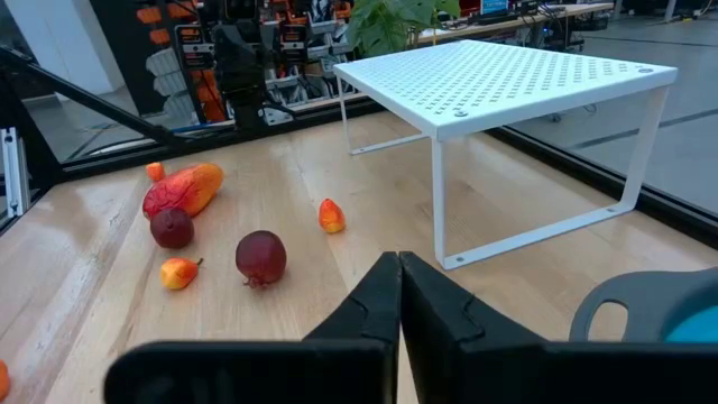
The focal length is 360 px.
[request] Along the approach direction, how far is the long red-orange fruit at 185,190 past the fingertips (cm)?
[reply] About 32.0 centimeters.
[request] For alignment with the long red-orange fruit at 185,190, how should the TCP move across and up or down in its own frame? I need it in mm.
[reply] It's 223 millimeters to the left and 82 millimeters down in the gripper's frame.
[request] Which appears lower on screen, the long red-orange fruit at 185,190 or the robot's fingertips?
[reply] In the photo, the robot's fingertips appear lower than the long red-orange fruit at 185,190.
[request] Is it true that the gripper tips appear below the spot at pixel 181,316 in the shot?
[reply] No.
